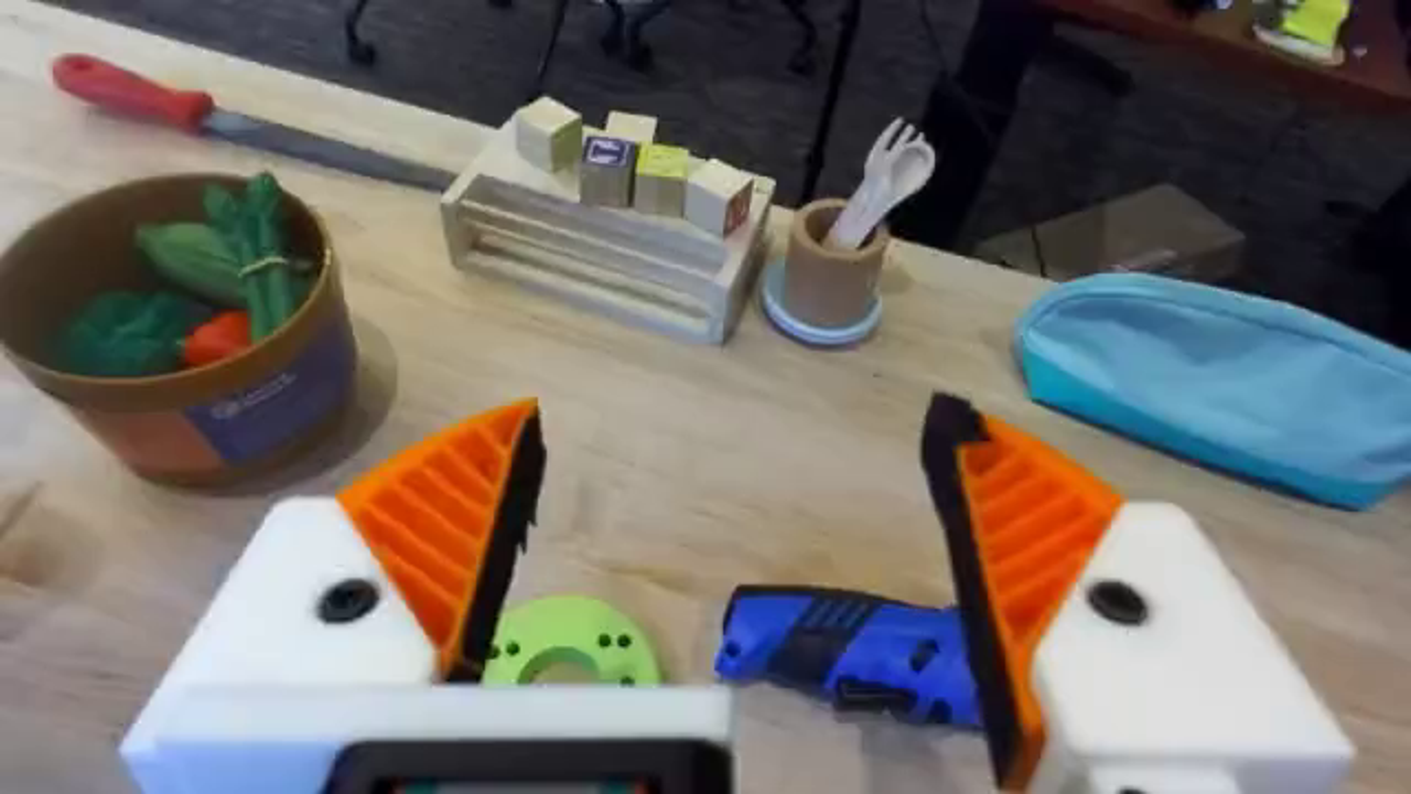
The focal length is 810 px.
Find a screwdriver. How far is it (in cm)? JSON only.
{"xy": [849, 649], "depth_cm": 35.2}
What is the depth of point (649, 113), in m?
2.10
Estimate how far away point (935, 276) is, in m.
0.57
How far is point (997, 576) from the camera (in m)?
0.13
